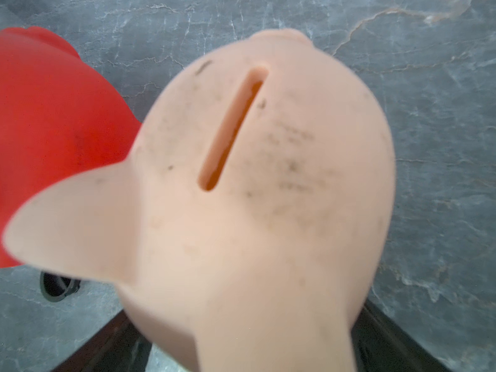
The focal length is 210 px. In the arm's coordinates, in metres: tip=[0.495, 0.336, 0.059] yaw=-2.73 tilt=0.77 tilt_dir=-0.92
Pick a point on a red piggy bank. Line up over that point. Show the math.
Red piggy bank: at (18, 125)
Where the gripper would land: (272, 288)
Offset right in the image: about -0.097 m
Offset up in the image: about 0.070 m
Image right, in the arm's axes = (cos(yaw), sin(yaw)) = (cos(-2.73), sin(-2.73)) = (-0.916, -0.400)
Image up, in the arm's axes = (-sin(yaw), cos(yaw)) = (0.400, -0.916)
Move = offset right * image right + offset up * image up = -0.097 * (-0.916, -0.400) + 0.070 * (0.400, -0.916) = (0.117, -0.025) m
Goal = tip + move = (0.495, 0.336) + (0.117, -0.025) = (0.612, 0.311) m
Distance to move = sqrt(0.117^2 + (-0.025)^2) = 0.120 m
Lined up before moving (within 0.02 m)? 0.120 >= 0.02, so no
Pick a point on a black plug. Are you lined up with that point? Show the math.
Black plug: at (57, 287)
Where the gripper would land: (272, 288)
Offset right in the image: about -0.169 m
Offset up in the image: about -0.006 m
Image right, in the arm's axes = (cos(yaw), sin(yaw)) = (cos(-2.73), sin(-2.73)) = (-0.916, -0.400)
Image up, in the arm's axes = (-sin(yaw), cos(yaw)) = (0.400, -0.916)
Move = offset right * image right + offset up * image up = -0.169 * (-0.916, -0.400) + (-0.006) * (0.400, -0.916) = (0.152, 0.073) m
Goal = tip + move = (0.495, 0.336) + (0.152, 0.073) = (0.647, 0.409) m
Distance to move = sqrt(0.152^2 + 0.073^2) = 0.169 m
Lined up (within 0.02 m)? 0.169 >= 0.02, so no
